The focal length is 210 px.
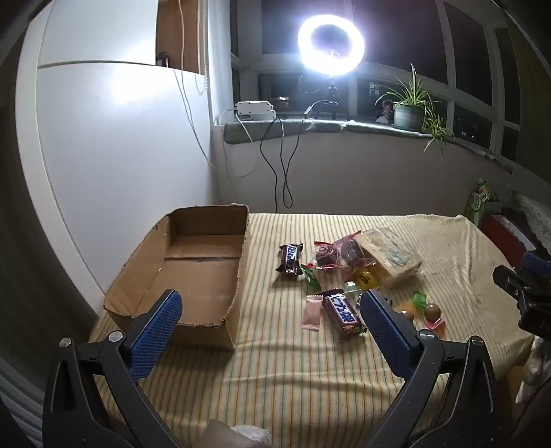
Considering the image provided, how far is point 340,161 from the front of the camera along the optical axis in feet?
2.31

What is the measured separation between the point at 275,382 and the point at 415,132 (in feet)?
2.86

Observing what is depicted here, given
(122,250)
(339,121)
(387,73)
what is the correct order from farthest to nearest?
(387,73) > (339,121) > (122,250)

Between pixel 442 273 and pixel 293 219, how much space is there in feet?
1.08

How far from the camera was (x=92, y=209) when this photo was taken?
244mm

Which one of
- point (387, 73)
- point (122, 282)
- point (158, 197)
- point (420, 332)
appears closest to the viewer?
point (420, 332)

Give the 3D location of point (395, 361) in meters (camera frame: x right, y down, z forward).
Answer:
(0.049, 0.052, 0.061)

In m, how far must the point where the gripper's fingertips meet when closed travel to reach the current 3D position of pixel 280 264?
0.22

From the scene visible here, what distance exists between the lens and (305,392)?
0.544ft

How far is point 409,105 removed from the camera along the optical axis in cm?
58.7

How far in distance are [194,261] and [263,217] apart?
0.19 metres

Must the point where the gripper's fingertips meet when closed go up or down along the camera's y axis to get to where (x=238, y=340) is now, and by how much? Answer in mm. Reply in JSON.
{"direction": "down", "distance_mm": 98}

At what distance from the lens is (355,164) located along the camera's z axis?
27.59 inches

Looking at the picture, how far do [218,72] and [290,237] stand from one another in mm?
740

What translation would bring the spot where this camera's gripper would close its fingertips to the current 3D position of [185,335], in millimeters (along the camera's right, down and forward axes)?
(-89, 76, 58)

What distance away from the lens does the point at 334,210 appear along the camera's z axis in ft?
2.62

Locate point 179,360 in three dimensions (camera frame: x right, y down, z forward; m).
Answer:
(-0.107, 0.154, 0.196)

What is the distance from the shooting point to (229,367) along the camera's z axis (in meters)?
0.19

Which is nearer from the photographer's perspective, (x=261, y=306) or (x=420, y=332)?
(x=420, y=332)

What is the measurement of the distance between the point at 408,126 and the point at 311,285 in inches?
30.41

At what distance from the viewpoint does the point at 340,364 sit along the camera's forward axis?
190 millimetres

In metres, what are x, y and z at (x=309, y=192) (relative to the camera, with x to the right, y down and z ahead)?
(0.143, -0.135, 0.777)

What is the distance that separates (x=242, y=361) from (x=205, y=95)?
76.3cm

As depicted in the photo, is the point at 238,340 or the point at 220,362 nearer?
the point at 220,362

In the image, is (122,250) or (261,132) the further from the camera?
(261,132)

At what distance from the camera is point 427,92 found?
1.712 ft

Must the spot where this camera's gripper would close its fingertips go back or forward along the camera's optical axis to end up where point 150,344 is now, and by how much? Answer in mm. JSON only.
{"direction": "back", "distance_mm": 62}
